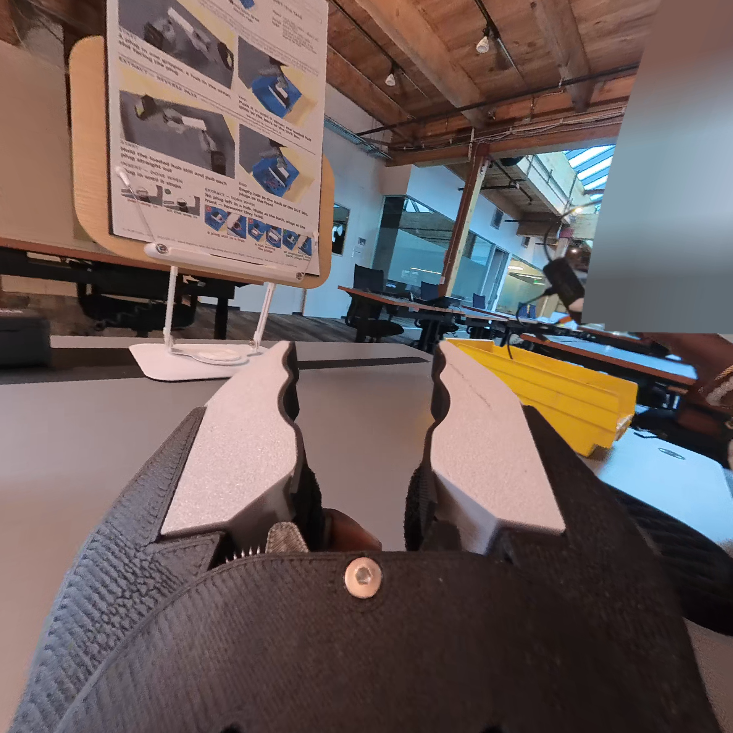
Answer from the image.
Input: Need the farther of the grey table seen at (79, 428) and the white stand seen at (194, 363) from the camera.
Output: The white stand.
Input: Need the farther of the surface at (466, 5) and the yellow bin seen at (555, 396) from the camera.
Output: The surface at (466, 5).
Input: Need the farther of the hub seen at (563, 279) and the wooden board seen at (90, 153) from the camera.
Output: The hub.
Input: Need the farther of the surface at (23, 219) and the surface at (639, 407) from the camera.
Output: The surface at (23, 219).
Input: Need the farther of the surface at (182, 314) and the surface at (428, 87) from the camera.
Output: The surface at (428, 87).
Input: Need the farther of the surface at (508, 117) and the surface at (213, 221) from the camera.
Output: The surface at (508, 117).
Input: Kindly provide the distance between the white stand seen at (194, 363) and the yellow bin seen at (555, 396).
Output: Around 544 mm.
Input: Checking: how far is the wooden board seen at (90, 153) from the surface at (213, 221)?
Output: Around 131 mm.
